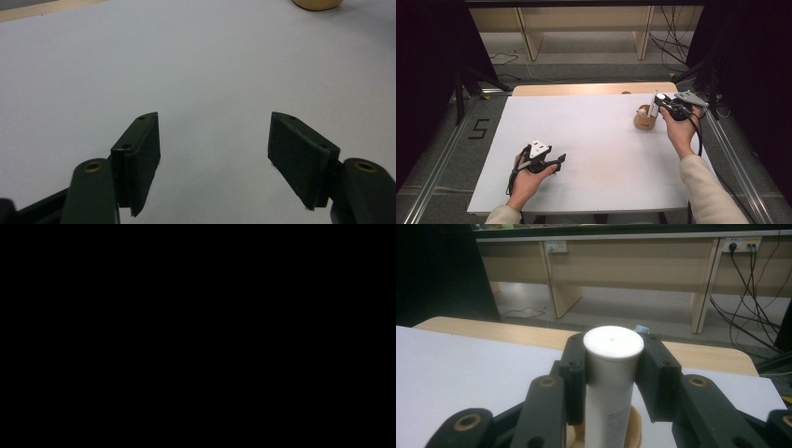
distance from camera to the round white cap at column 612, row 364 (inches) = 3.2
pixel column 683, row 396 depth from viewpoint (inches) = 2.6
distance pixel column 683, row 396 to the round white cap at column 612, row 364 (inches) = 1.1
pixel column 458, row 256 vs pixel column 617, row 258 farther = pixel column 617, row 258
pixel column 441, row 328 observed depth (inches) = 20.2
camera depth of pixel column 688, row 408 (inches) = 2.4
closest between pixel column 409, row 336 and pixel column 771, row 328 = pixel column 409, row 336
